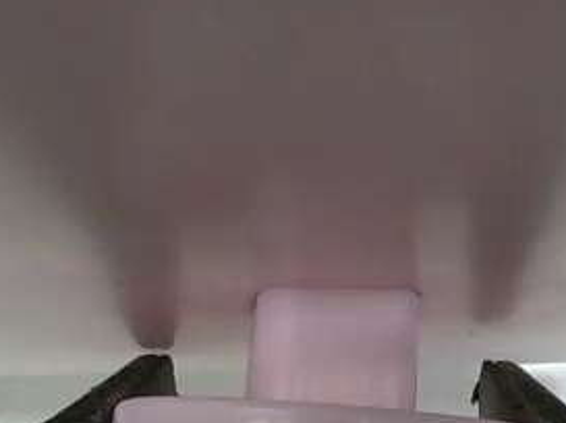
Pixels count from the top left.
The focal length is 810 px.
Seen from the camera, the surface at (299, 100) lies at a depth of 3 inches.
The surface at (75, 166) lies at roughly 3 inches from the camera.
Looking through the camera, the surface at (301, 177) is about 4 inches away.
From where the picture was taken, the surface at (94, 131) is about 3 inches away.
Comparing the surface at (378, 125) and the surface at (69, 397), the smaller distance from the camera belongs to the surface at (378, 125).
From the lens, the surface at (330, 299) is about 5 inches away.
